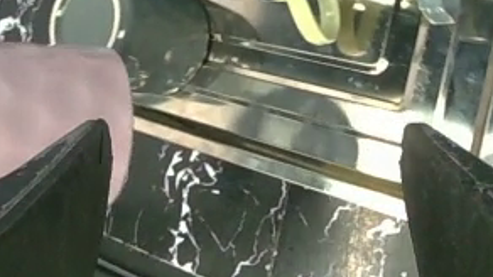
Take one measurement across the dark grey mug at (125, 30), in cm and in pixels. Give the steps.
Physical size ~ 12.1 cm
Edges: (53, 7), (207, 57)
Size in pixels = sqrt((207 - 53)**2 + (57 - 7)**2) = 162 px
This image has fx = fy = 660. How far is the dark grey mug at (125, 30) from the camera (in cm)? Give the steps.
Depth = focal length * physical size / size in pixels = 660 * 12.1 / 162 = 49.3 cm
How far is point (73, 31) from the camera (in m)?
0.47
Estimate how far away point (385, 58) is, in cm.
44.0
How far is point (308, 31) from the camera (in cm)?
42.2
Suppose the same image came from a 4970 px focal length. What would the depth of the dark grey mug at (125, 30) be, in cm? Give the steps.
Depth = focal length * physical size / size in pixels = 4970 * 12.1 / 162 = 371.2 cm
